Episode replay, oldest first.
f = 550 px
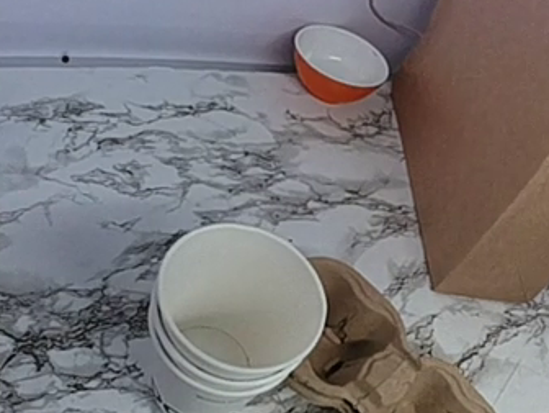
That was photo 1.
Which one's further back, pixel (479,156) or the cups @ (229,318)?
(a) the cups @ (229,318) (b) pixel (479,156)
(b) pixel (479,156)

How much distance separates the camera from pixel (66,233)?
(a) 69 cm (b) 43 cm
(b) 43 cm

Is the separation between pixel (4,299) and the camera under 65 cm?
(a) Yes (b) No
(a) Yes

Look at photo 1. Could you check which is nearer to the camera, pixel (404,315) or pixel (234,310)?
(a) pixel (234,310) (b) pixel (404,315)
(a) pixel (234,310)

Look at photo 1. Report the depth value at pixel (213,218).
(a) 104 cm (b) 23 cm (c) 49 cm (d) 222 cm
(c) 49 cm

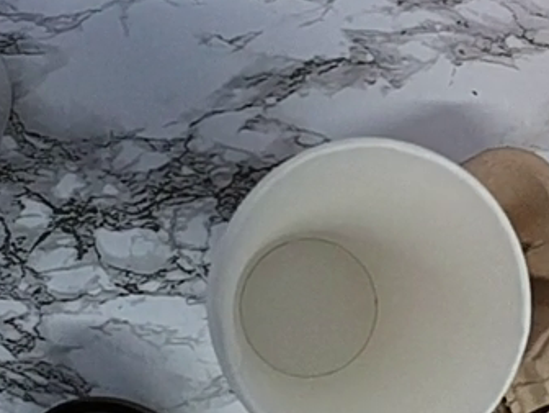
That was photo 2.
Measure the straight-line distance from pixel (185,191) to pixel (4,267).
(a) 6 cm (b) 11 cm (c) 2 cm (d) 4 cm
(b) 11 cm

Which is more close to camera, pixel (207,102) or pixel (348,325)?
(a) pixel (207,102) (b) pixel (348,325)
(b) pixel (348,325)

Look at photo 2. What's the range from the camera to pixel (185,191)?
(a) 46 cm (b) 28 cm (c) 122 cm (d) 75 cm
(b) 28 cm

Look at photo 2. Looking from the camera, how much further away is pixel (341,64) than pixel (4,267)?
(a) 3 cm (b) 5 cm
(b) 5 cm

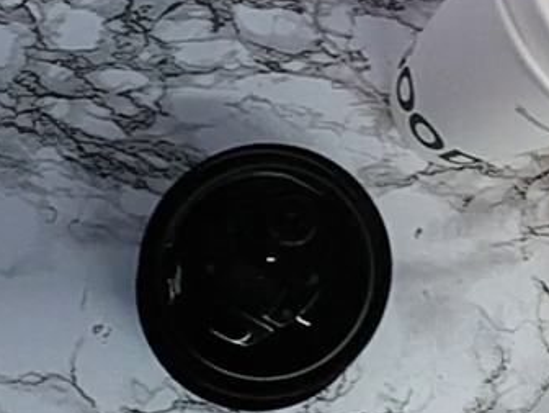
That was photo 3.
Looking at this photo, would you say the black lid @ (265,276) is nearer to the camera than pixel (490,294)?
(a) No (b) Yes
(b) Yes

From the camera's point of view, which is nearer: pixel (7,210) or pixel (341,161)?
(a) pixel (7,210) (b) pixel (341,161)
(a) pixel (7,210)

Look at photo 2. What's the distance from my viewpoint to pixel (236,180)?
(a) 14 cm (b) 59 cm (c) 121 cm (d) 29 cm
(d) 29 cm

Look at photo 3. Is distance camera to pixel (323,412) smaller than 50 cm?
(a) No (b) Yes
(b) Yes

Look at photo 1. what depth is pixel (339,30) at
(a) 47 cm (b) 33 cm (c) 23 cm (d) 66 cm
(d) 66 cm

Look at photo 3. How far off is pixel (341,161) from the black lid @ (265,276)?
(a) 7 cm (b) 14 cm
(a) 7 cm

